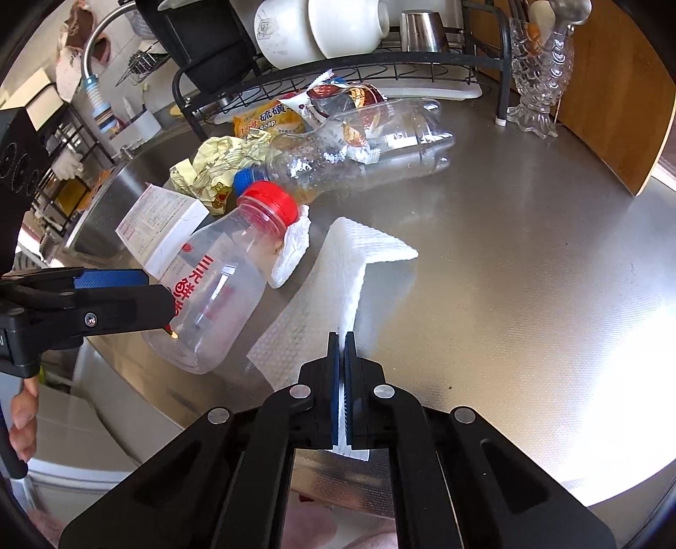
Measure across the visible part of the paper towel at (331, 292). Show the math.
Actual span ≈ 10.5 cm
Edges: (265, 376), (381, 231)
Span in the image = √((381 - 265)² + (376 - 231)²) = 186 px
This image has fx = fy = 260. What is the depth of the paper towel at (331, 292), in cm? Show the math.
Distance = focal length × actual span / span in the image = 260 × 10.5 / 186 = 14.7 cm
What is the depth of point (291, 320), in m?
0.15
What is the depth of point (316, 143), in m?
0.16
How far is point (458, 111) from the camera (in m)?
0.22
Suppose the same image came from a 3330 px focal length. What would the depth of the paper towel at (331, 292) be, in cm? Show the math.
Distance = focal length × actual span / span in the image = 3330 × 10.5 / 186 = 188.0 cm
